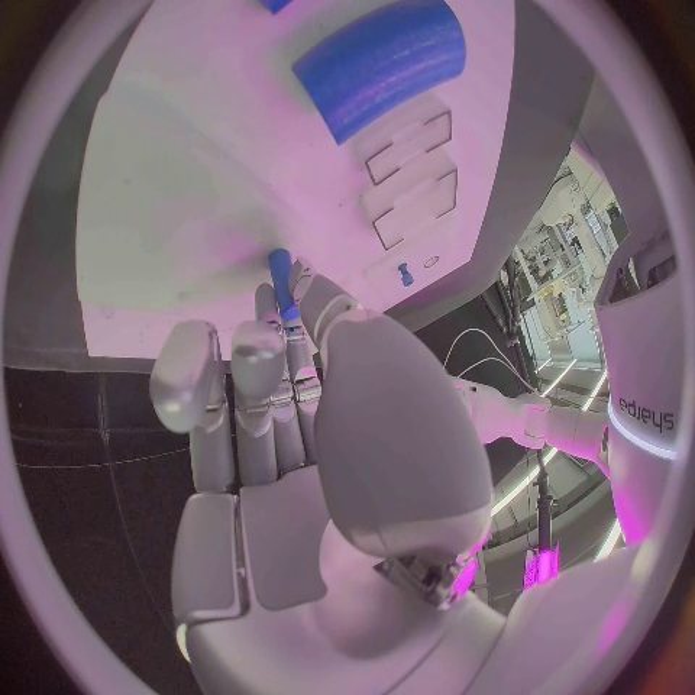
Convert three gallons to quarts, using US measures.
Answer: 12 quarts
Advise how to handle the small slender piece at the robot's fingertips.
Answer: Pinch it gently but securely between the fingertips so it doesn't slip or tip.
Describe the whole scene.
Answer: A grey robotic hand reaches over a pale work surface, with its fingers around a small object. Other items and some dark outlines are spread over the surface. Part of a robot's body and a brightly lit room show on the right.
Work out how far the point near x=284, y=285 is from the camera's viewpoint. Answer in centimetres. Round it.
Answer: 12cm
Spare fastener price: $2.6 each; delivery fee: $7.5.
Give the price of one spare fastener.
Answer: One spare fastener costs $2.6.
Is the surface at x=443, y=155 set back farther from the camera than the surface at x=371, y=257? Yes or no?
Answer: No
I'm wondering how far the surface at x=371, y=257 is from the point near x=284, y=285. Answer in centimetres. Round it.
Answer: 10cm
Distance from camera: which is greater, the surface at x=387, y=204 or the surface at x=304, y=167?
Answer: The surface at x=387, y=204
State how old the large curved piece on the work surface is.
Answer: Can't tell from the photo.
